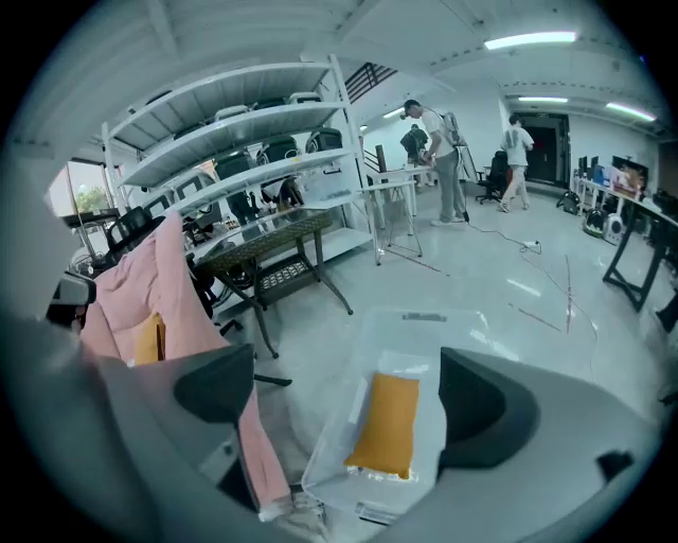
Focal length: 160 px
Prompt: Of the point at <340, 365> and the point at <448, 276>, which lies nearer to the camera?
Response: The point at <340, 365>

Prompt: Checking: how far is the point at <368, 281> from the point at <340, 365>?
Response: 27.7 in

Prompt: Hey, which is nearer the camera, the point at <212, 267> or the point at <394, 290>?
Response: The point at <212, 267>

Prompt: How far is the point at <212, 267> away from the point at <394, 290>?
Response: 42.8 in

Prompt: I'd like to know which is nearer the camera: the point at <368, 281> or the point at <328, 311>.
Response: The point at <328, 311>

